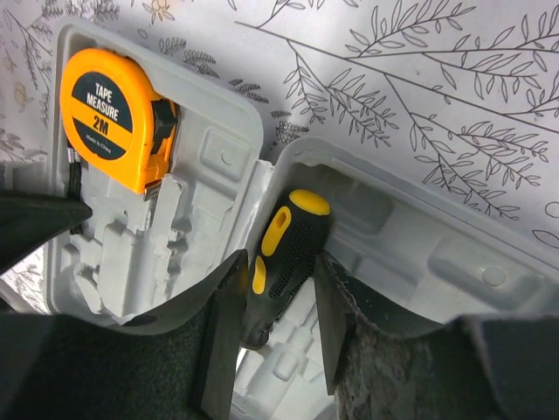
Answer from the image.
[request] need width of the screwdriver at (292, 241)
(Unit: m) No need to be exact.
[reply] 0.02
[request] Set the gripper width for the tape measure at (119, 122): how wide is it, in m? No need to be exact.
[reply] 0.07
